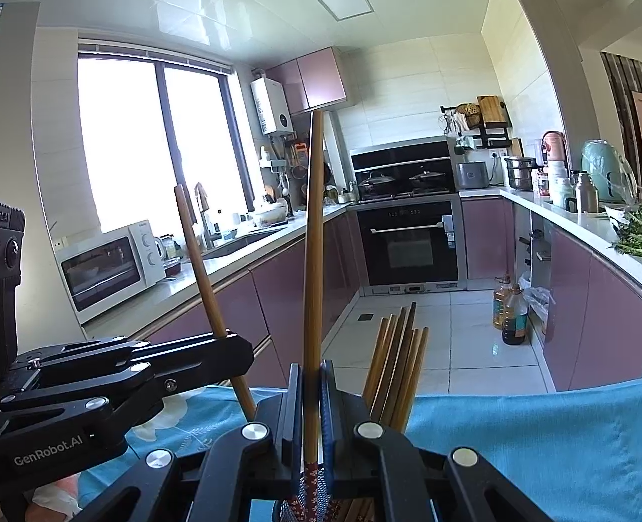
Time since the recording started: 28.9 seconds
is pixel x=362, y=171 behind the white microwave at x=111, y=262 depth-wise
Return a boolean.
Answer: true
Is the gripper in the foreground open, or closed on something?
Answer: The gripper is closed on a wooden chopstick.
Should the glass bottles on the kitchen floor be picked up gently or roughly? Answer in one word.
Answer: Gently
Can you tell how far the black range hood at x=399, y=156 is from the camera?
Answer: 250 centimetres
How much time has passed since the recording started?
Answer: 28.9 seconds have passed since the recording started.
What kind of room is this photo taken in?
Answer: The photo is taken in a kitchen.
